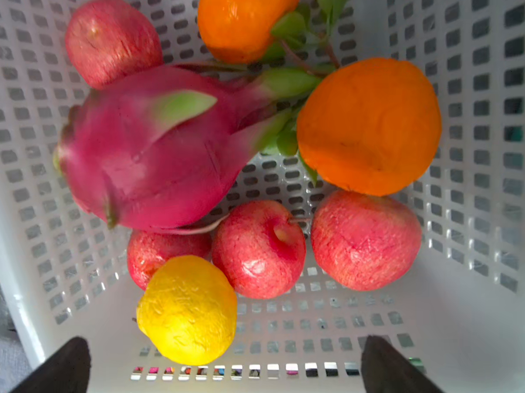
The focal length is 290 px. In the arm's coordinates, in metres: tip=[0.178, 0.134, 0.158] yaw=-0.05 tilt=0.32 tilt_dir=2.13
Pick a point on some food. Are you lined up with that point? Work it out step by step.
Food: at (155, 148)
Going straight down, the gripper lands at: (247, 247)
Error right in the image ≈ -0.042 m
Error up in the image ≈ 0.057 m
Image right, in the arm's axes = (cos(yaw), sin(yaw)) = (cos(-0.05), sin(-0.05)) = (0.999, -0.050)
Image up, in the arm's axes = (-sin(yaw), cos(yaw)) = (0.050, 0.999)
Move = error right × image right + error up × image up = -0.042 × (0.999, -0.050) + 0.057 × (0.050, 0.999) = (-0.039, 0.059) m
Goal = tip + move = (0.178, 0.134) + (-0.039, 0.059) = (0.139, 0.193) m
Length of the move = √((-0.039)² + 0.059²) = 0.071 m
Lined up (within 0.02 m)? 0.071 ≥ 0.02, so no
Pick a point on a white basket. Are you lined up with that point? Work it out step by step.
White basket: at (482, 117)
Going straight down, the gripper lands at: (247, 247)
Error right in the image ≈ 0.105 m
Error up in the image ≈ 0.069 m
Image right, in the arm's axes = (cos(yaw), sin(yaw)) = (cos(-0.05), sin(-0.05)) = (0.999, -0.050)
Image up, in the arm's axes = (-sin(yaw), cos(yaw)) = (0.050, 0.999)
Move = error right × image right + error up × image up = 0.105 × (0.999, -0.050) + 0.069 × (0.050, 0.999) = (0.108, 0.064) m
Goal = tip + move = (0.178, 0.134) + (0.108, 0.064) = (0.286, 0.198) m
Length of the move = √(0.108² + 0.064²) = 0.126 m
Lined up (within 0.02 m)? 0.126 ≥ 0.02, so no
